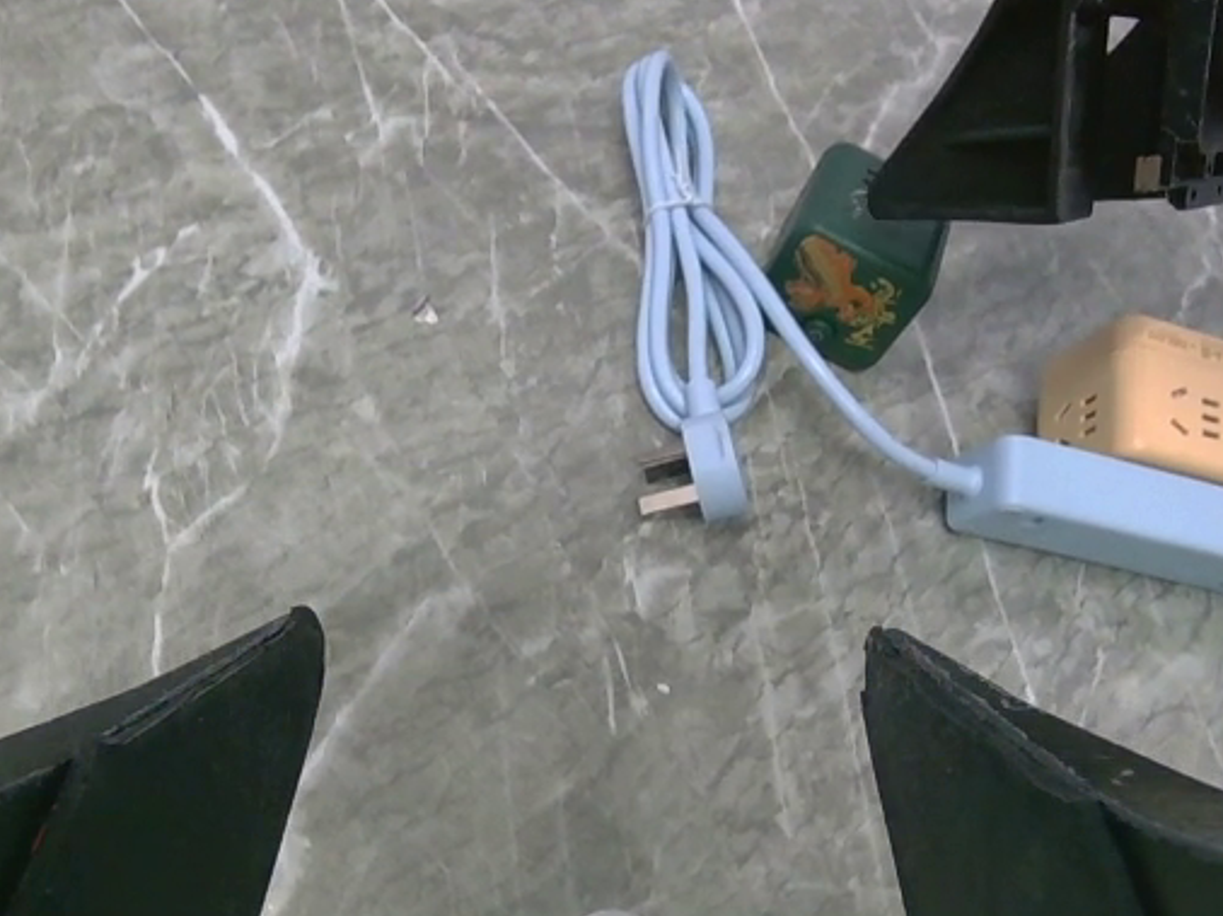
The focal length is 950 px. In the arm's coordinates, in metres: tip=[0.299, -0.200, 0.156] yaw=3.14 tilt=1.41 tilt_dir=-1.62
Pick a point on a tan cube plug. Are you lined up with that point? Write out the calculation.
Tan cube plug: pixel (1149, 390)
Where the gripper would land, going straight down: (469, 833)
Error right in the image ≈ 0.224 m
Error up in the image ≈ 0.158 m
Image right, in the arm's axes = (cos(yaw), sin(yaw)) = (cos(3.14), sin(3.14)) = (-1.000, 0.002)
Image up, in the arm's axes = (-sin(yaw), cos(yaw)) = (-0.002, -1.000)
Move = error right · image right + error up · image up = 0.224 · (-1.000, 0.002) + 0.158 · (-0.002, -1.000) = (-0.224, -0.158) m
Target = tip + move = (0.299, -0.200) + (-0.224, -0.158) = (0.075, -0.358) m
Length of the move = √((-0.224)² + (-0.158)²) = 0.274 m
Lined up (within 0.02 m)? 0.274 ≥ 0.02, so no
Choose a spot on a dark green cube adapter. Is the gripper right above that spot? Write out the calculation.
Dark green cube adapter: pixel (854, 276)
Where the gripper would land, going straight down: (469, 833)
Error right in the image ≈ 0.117 m
Error up in the image ≈ 0.196 m
Image right, in the arm's axes = (cos(yaw), sin(yaw)) = (cos(3.14), sin(3.14)) = (-1.000, 0.002)
Image up, in the arm's axes = (-sin(yaw), cos(yaw)) = (-0.002, -1.000)
Move = error right · image right + error up · image up = 0.117 · (-1.000, 0.002) + 0.196 · (-0.002, -1.000) = (-0.117, -0.196) m
Target = tip + move = (0.299, -0.200) + (-0.117, -0.196) = (0.182, -0.396) m
Length of the move = √((-0.117)² + (-0.196)²) = 0.228 m
Lined up (within 0.02 m)? 0.228 ≥ 0.02, so no
